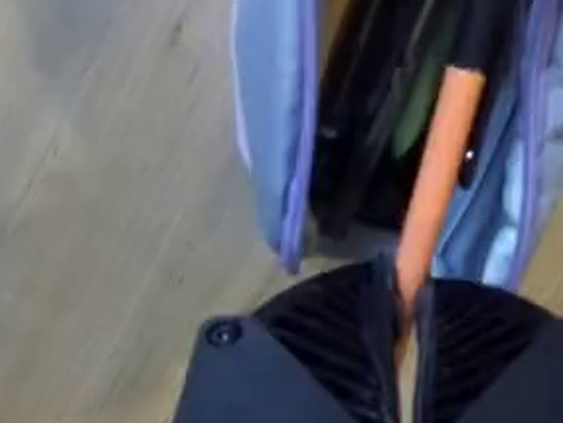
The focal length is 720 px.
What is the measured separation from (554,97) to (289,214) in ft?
0.269

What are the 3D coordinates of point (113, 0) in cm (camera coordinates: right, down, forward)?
(-5.3, -6.8, 25.0)

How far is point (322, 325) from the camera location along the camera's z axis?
6.12 inches

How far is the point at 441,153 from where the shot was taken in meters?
0.179

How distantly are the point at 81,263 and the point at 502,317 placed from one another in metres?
0.186

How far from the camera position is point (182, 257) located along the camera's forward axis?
29.7 centimetres

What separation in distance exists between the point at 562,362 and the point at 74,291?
21.2cm

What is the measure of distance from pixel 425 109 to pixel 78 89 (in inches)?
4.66

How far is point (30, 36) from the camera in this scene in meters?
0.251

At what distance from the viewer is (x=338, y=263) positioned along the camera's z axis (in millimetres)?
309

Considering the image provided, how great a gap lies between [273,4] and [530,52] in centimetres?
7.1

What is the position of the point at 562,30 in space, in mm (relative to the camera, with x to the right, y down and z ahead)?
(77, -50, 192)

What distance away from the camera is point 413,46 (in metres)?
0.221

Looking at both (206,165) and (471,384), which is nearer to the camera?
(471,384)

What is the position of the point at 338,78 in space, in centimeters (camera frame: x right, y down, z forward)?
(1.8, -4.2, 23.1)

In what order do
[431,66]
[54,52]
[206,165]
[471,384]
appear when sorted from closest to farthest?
[471,384] < [431,66] < [54,52] < [206,165]

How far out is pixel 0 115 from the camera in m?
0.261

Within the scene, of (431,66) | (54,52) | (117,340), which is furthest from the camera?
(117,340)

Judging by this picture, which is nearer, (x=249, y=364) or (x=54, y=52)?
(x=249, y=364)

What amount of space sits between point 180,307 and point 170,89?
0.301 feet

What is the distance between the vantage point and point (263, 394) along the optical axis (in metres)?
0.130

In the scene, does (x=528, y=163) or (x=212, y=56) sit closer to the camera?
(x=528, y=163)

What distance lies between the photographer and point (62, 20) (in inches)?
9.87
